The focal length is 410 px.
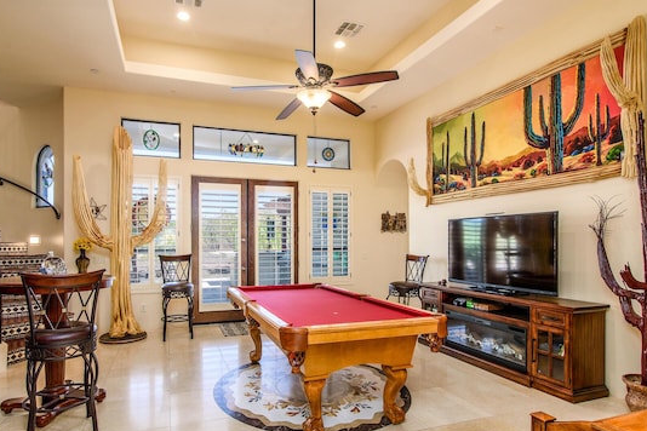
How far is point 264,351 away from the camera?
520 centimetres

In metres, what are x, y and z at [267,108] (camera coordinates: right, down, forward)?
(-1.02, -1.94, 7.37)

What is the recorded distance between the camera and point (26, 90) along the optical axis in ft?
21.0

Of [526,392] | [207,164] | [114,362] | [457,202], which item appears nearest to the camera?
[526,392]

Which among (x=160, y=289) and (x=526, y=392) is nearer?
(x=526, y=392)

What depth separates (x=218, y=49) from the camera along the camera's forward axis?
6.31m

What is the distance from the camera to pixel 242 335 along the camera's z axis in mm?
6057

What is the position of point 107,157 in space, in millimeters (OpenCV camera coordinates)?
(-3420, -911, 6448)

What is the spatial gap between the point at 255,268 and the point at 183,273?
123cm

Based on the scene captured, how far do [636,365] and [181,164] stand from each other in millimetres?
6458

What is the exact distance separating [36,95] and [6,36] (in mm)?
2322

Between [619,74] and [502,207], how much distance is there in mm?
1897

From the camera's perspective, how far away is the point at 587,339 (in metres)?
3.75

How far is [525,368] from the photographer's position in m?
4.14

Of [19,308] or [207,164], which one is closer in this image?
[19,308]

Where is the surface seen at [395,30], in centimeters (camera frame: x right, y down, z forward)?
(102, -261, 576)

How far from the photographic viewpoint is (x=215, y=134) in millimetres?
7181

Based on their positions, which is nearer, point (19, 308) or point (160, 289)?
point (19, 308)

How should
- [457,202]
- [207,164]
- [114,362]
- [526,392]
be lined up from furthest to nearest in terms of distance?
[207,164] > [457,202] > [114,362] > [526,392]

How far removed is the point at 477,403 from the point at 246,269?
4561 mm

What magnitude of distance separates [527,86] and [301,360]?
3.98 metres

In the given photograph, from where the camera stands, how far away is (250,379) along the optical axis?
4179 mm

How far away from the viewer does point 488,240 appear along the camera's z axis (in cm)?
486
